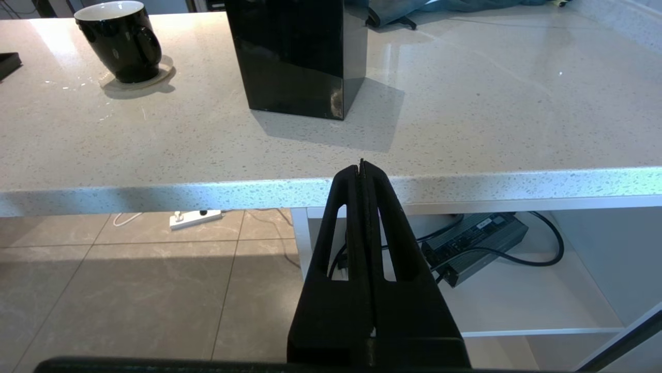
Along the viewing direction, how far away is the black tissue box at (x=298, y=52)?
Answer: 0.344 metres
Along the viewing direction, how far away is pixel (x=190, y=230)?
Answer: 1.323 metres
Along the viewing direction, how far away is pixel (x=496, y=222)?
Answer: 0.683 metres
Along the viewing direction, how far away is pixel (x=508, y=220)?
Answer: 0.687 metres
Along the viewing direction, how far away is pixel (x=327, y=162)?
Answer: 0.330 metres
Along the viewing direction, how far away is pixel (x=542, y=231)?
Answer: 0.710 metres
